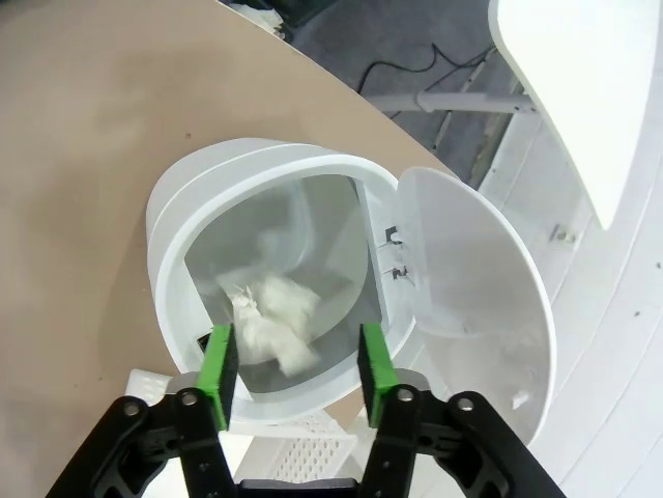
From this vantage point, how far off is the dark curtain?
I'd need a view that shows the dark curtain, and this one doesn't.
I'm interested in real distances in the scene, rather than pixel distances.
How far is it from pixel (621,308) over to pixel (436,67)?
1145 millimeters
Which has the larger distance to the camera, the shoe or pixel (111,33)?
I can't answer that: there isn't a shoe in the photo.
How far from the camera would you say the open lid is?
129 millimeters
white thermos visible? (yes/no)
no
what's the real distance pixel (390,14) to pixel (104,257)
1349 millimeters
